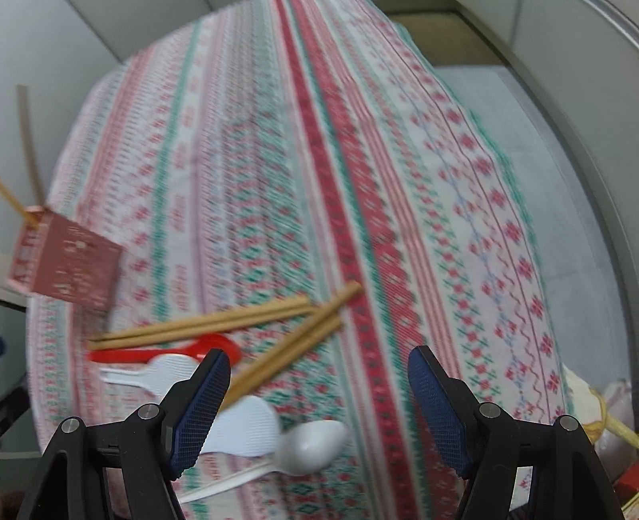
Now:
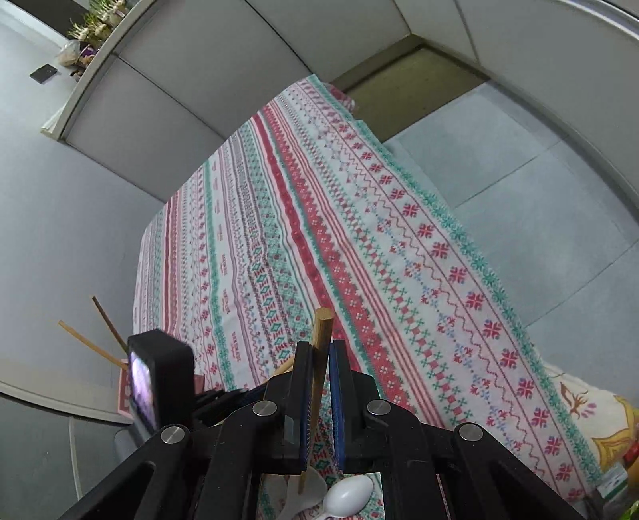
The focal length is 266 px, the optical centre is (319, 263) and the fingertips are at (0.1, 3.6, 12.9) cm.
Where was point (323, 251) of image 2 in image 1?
[334, 121]
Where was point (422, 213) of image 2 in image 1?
[466, 126]
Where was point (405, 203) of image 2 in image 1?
[451, 109]
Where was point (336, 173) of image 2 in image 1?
[366, 55]
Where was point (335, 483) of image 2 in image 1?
[294, 426]
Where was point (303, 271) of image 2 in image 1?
[302, 136]
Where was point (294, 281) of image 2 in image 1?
[286, 146]
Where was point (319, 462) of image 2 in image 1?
[272, 394]
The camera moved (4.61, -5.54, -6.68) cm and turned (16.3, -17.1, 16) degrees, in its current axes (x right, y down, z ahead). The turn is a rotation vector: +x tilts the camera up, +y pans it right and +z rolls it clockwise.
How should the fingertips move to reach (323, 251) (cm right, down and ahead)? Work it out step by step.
Same point in image 1: (334, 121)
Lens distortion: noticeable, but triangulation still works here
Corrected for the turn = (334, 121) rotated by (-16.3, 17.1, -16) degrees = (383, 194)
Shift in x = 383 − 323 = 60 px
Pixels from centre = 383 − 319 = 64 px
Depth = (focal length × move right − pixels from centre × move ahead) ÷ shift = (266 × 4.61 − 64 × (-6.68)) ÷ 60 = (1226.26 − (-427.52)) ÷ 60 = 1653.78 ÷ 60 = 27.6 cm
Right of the camera = (x − centre x) × depth ÷ focal length = (323 − 319) × 27.6 ÷ 266 = 0.4 cm
Down from the camera = (y − centre y) × depth ÷ focal length = (251 − 263) × 27.6 ÷ 266 = -1.2 cm
Offset = (right, down, depth) − fingertips = (0.4, -1.2, 27.6) − (0.1, 3.6, 12.9) = (0.3, -4.8, 14.7) cm
Between the fingers? no
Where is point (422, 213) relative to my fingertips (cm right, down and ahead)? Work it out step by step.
Same point in image 1: (466, 126)
Lens distortion: too large to triangulate
Depth by eye ≈ 24.0 cm
Right of the camera ≈ 10.0 cm
Down from the camera ≈ -4.8 cm
Offset = (right, down, depth) − fingertips = (10.0, -4.8, 24.0) − (0.1, 3.6, 12.9) = (9.9, -8.4, 11.1) cm
Between the fingers? no
